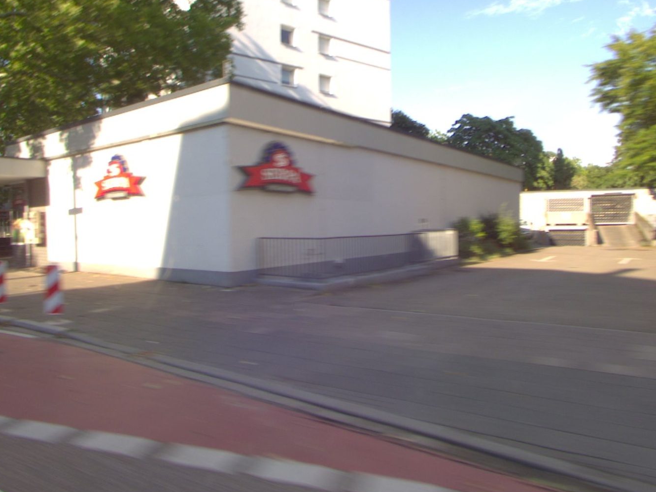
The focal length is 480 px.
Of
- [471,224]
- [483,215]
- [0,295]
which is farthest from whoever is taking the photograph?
[483,215]

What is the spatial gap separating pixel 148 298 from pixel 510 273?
1042 centimetres

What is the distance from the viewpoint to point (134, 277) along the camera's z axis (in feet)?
42.6

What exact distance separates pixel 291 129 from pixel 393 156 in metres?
5.25

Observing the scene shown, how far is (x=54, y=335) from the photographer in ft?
23.4

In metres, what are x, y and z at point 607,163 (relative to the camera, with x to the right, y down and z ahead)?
(40.49, -11.49, 69.07)

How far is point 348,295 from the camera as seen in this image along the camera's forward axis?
10.1m

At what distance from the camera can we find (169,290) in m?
10.9

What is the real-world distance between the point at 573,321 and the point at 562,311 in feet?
2.89

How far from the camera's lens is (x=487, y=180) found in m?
23.6

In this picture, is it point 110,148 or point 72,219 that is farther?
point 72,219

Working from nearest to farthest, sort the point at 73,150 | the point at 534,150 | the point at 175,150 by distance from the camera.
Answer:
the point at 175,150 → the point at 73,150 → the point at 534,150

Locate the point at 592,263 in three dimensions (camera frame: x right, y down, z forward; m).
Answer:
(10.03, 0.65, 18.20)

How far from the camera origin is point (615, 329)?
21.1ft

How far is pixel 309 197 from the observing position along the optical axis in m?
12.9

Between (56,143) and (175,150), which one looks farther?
(56,143)

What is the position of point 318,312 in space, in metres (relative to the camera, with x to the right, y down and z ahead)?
(-0.16, 1.08, 8.16)

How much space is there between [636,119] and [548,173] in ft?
142

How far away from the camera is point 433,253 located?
1573 cm

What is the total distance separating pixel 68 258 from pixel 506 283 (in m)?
13.2

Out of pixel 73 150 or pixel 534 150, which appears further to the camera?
pixel 534 150

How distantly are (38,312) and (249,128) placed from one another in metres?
5.57

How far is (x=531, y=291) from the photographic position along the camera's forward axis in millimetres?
10479
